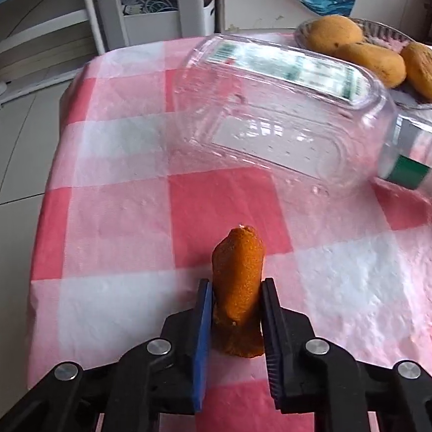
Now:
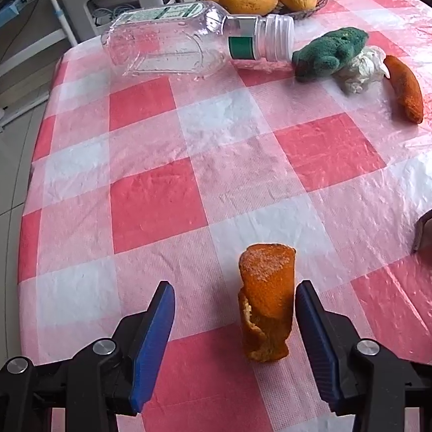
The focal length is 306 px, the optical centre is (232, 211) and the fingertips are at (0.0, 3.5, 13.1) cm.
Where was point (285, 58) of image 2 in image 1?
out of view
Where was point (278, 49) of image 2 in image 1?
out of view
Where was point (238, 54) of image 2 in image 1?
[398, 177]
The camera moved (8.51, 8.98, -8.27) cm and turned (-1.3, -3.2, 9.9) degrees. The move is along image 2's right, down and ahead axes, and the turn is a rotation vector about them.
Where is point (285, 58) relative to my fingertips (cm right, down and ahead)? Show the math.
In image 1: out of view, so can't triangulate
Depth ≈ 21.3 cm
Right of the camera ≈ 4.1 cm
Down from the camera ≈ -11.8 cm
Offset = (right, down, depth) - fingertips = (4.1, -11.8, 21.3) - (0.0, 3.5, 13.1) = (4.1, -15.3, 8.2) cm
Between the fingers? no
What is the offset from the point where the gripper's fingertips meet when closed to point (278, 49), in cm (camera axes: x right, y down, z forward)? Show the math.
In image 1: out of view, so can't triangulate
Depth ≈ 20.5 cm
Right of the camera ≈ 3.4 cm
Down from the camera ≈ -12.2 cm
Offset = (right, down, depth) - fingertips = (3.4, -12.2, 20.5) - (0.0, 3.5, 13.1) = (3.4, -15.7, 7.4) cm
Between the fingers? no
